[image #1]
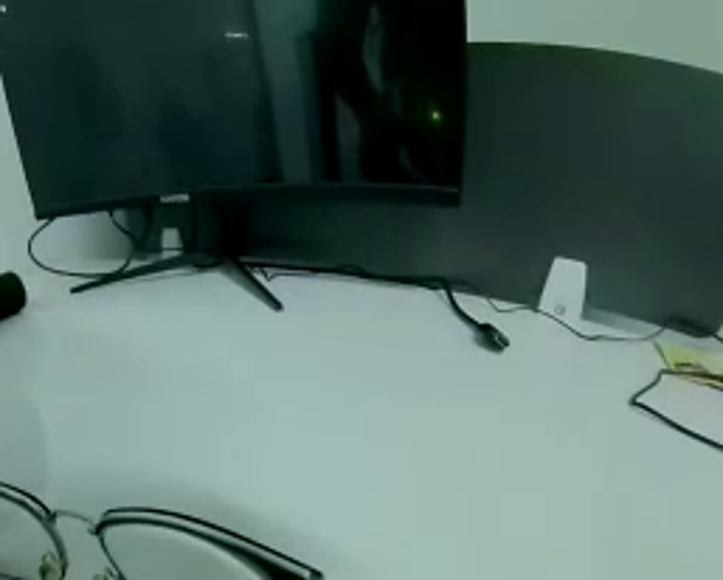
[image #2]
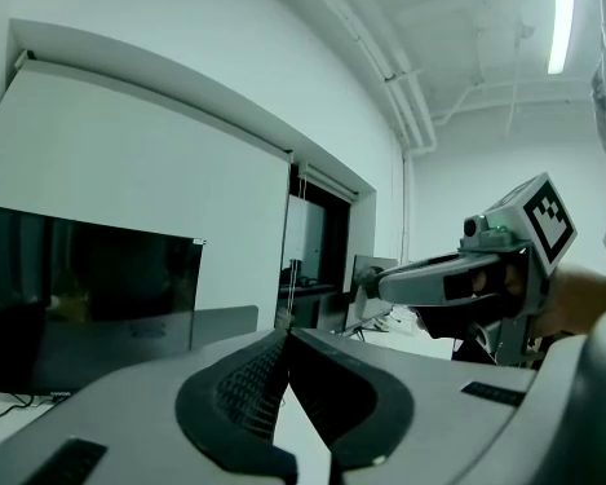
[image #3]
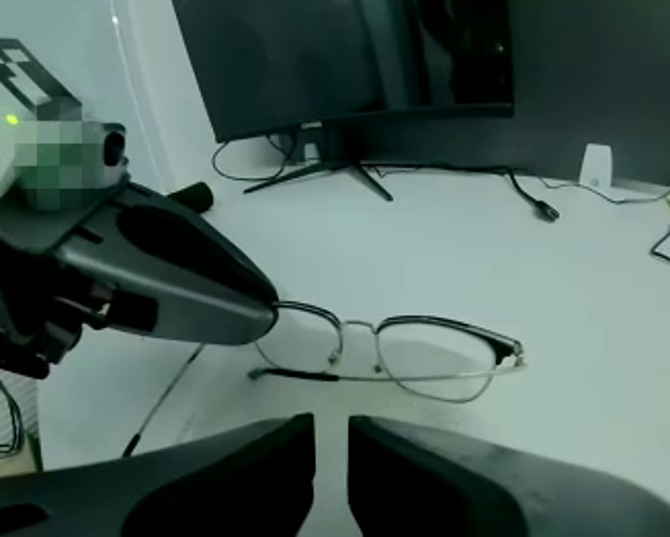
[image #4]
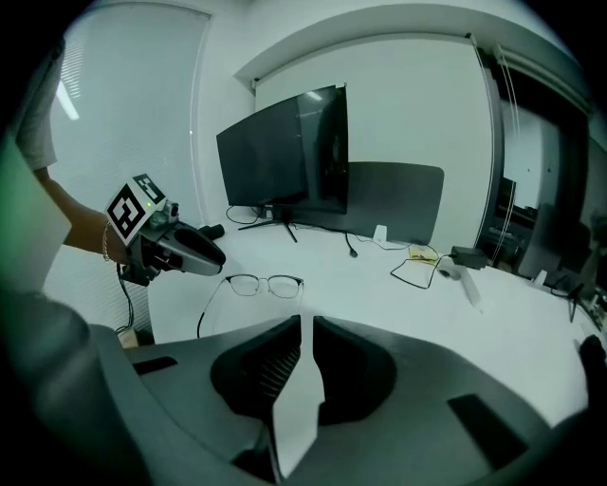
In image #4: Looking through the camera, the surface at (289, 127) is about 37.9 cm away.
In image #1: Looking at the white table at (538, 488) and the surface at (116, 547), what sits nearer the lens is the surface at (116, 547).
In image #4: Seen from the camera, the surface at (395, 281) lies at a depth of 28.5 cm.
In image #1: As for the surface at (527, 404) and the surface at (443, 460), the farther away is the surface at (527, 404).
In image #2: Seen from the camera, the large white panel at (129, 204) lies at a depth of 50.5 cm.
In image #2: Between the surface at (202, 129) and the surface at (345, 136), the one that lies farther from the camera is the surface at (345, 136).
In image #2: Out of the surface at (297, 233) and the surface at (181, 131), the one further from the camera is the surface at (297, 233).
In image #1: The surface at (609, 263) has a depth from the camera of 44.2 cm.
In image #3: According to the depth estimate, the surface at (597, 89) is 29.1 cm from the camera.
